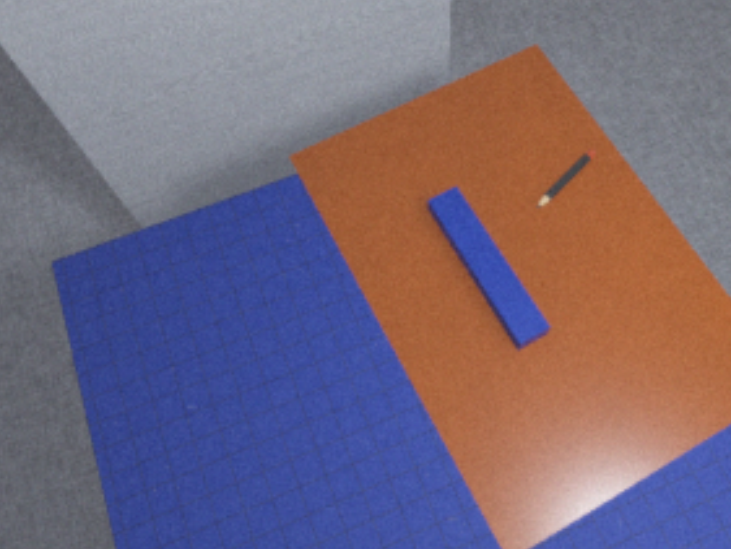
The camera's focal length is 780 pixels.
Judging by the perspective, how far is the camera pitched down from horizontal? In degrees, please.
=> About 67°.
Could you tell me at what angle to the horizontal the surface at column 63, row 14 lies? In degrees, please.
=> About 90°.
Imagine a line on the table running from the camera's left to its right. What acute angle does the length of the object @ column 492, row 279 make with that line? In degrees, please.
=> About 62°.
